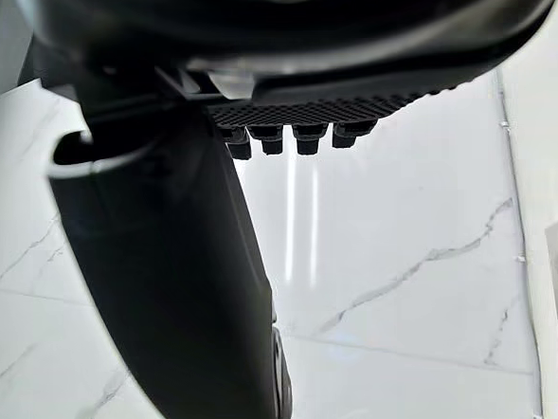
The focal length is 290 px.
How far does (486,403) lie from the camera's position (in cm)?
40.4

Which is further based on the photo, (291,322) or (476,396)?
(291,322)

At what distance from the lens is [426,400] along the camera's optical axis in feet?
1.423

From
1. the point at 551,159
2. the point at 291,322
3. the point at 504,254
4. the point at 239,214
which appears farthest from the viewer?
the point at 291,322

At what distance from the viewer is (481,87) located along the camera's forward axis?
1.673 ft

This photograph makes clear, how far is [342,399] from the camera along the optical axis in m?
0.480

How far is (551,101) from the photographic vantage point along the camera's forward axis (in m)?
0.346

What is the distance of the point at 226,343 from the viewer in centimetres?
6.4

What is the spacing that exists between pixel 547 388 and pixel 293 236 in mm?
435

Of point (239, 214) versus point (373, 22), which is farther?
point (239, 214)

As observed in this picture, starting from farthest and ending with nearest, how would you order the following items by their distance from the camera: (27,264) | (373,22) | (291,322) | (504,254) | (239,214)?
(27,264) → (291,322) → (504,254) → (239,214) → (373,22)

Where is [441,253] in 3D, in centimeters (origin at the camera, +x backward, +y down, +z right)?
(-47.2, 7.3, 26.9)

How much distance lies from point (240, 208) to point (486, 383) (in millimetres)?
525

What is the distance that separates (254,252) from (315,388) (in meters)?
0.527

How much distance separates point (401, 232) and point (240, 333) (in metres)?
0.494

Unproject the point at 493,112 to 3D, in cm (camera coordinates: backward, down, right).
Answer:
(-49.3, -16.9, 37.2)

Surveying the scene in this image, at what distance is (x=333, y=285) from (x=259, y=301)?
0.485 meters

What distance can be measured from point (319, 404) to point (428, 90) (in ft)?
1.844

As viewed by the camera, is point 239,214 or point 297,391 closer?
point 239,214

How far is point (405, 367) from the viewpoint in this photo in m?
0.455

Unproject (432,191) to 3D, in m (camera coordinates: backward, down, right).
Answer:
(-0.501, -0.033, 0.269)

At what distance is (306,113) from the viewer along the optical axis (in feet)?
0.257

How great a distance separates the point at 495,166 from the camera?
18.58 inches
